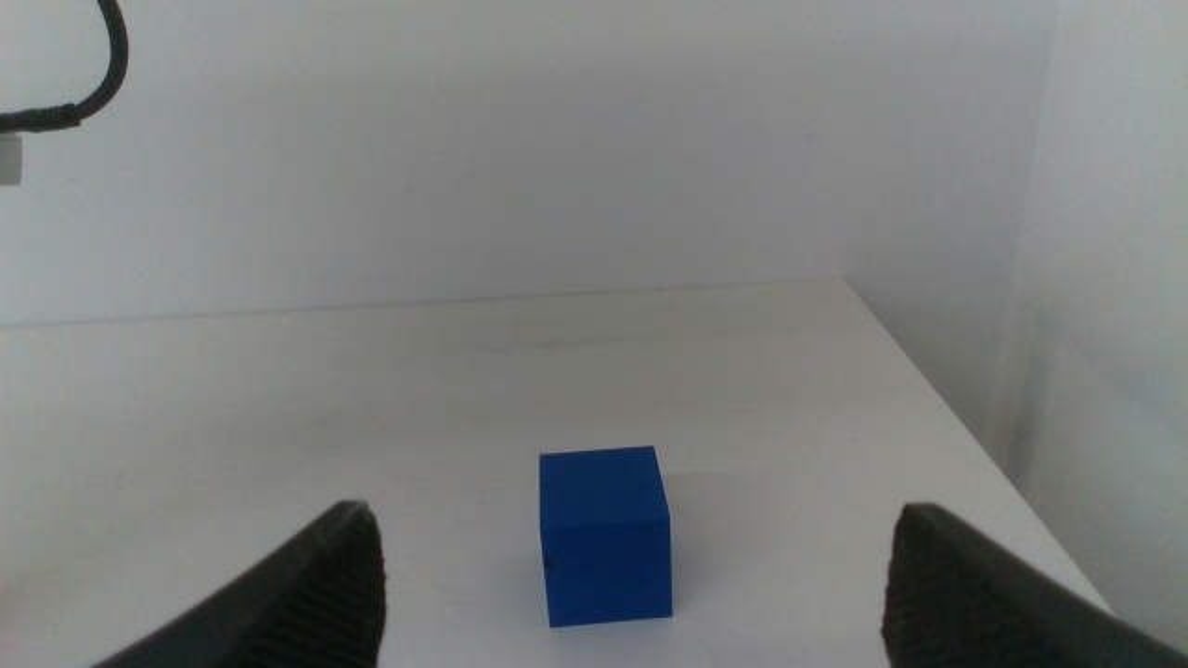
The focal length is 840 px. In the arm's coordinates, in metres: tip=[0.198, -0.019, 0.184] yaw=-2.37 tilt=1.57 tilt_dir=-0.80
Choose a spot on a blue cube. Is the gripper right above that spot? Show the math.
Blue cube: at (604, 531)
Going straight down, the gripper lands: below the picture
Error right in the picture ~ -0.011 m
Error up in the picture ~ 0.170 m
Picture right, in the arm's axes = (cos(yaw), sin(yaw)) = (cos(-2.37), sin(-2.37)) = (-0.717, -0.697)
Picture up, in the arm's axes = (-sin(yaw), cos(yaw)) = (0.697, -0.717)
Move = error right * picture right + error up * picture up = -0.011 * (-0.717, -0.697) + 0.170 * (0.697, -0.717) = (0.126, -0.114) m
New position = tip + move = (0.198, -0.019) + (0.126, -0.114) = (0.324, -0.133) m
Distance to move = sqrt(0.126**2 + (-0.114)**2) = 0.170 m
Lined up (within 0.02 m)? 0.170 >= 0.02, so no
